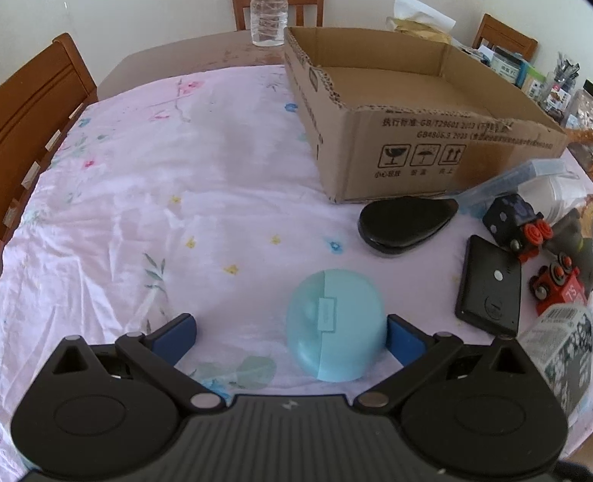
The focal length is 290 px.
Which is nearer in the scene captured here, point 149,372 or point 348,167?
point 149,372

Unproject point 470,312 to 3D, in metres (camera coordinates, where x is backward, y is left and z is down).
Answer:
(-0.145, -0.105, 0.042)

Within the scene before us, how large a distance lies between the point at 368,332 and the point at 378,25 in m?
1.466

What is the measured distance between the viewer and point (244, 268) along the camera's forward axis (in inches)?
6.56

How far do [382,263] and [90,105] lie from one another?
45.2 cm

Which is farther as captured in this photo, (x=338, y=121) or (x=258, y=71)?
(x=258, y=71)

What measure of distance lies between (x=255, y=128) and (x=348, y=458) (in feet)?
0.847

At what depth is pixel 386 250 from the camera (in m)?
0.170

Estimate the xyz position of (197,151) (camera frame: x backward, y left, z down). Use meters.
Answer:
(-0.226, 0.084, -0.077)

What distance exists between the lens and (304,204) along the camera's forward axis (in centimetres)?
19.7

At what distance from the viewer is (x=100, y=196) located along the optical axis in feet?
0.650

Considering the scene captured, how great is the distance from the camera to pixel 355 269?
170 millimetres

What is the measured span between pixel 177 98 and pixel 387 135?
0.264 meters

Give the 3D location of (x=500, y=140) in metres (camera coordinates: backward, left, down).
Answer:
(-0.164, -0.153, -0.077)

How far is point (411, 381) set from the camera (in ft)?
0.217

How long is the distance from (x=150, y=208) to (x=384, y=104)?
246 mm

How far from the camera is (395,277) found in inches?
6.57

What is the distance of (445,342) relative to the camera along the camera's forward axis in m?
0.087

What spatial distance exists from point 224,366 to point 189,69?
0.426 meters

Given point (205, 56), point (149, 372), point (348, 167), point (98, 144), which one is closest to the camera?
point (149, 372)

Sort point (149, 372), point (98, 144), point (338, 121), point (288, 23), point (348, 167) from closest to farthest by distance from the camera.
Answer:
point (149, 372), point (338, 121), point (348, 167), point (98, 144), point (288, 23)

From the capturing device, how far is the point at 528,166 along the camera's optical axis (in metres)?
0.126

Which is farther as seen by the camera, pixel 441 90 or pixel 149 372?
pixel 441 90
